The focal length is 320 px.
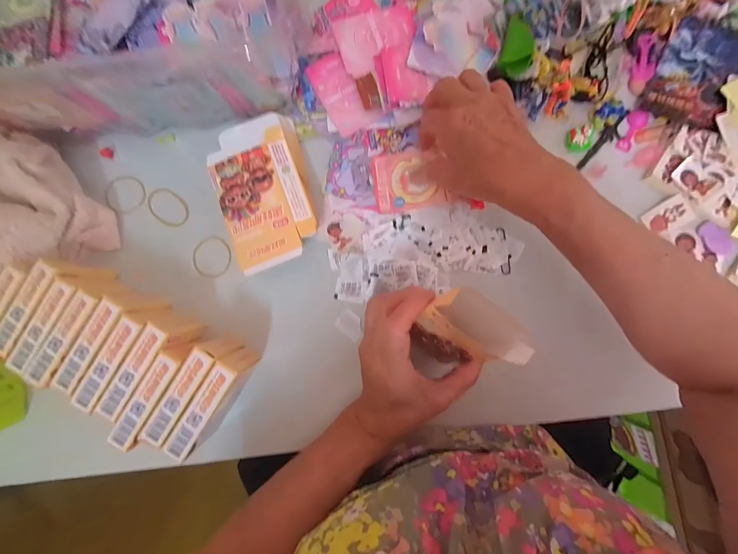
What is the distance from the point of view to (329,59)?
33.8 cm

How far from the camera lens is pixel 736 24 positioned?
0.322m

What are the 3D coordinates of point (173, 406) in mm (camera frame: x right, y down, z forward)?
(-165, 109, 266)

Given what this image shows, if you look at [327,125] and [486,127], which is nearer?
[486,127]

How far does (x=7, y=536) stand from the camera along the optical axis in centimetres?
39.5

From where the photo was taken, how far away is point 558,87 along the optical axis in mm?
319

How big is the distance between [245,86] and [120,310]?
0.759ft

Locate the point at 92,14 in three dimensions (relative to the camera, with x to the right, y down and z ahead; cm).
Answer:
(-26.3, -25.0, 30.1)

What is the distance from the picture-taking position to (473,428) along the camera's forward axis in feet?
1.014

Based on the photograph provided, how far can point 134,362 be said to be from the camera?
0.886ft

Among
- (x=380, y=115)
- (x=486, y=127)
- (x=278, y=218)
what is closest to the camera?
(x=486, y=127)

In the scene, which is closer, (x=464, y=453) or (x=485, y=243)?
(x=464, y=453)

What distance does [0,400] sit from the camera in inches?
12.89

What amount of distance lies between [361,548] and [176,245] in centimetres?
31.8

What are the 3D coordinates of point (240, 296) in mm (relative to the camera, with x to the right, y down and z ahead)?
(-136, 21, 336)

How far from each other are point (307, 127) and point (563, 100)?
0.885 ft

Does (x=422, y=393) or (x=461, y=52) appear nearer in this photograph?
(x=422, y=393)

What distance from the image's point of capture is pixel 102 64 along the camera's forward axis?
27.7 cm

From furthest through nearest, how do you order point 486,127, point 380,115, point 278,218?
point 380,115 → point 278,218 → point 486,127

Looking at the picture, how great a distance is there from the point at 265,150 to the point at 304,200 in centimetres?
6.5

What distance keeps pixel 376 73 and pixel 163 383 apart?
1.174 feet

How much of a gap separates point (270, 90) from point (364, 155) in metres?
0.109

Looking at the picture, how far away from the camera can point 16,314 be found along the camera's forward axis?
0.891 ft
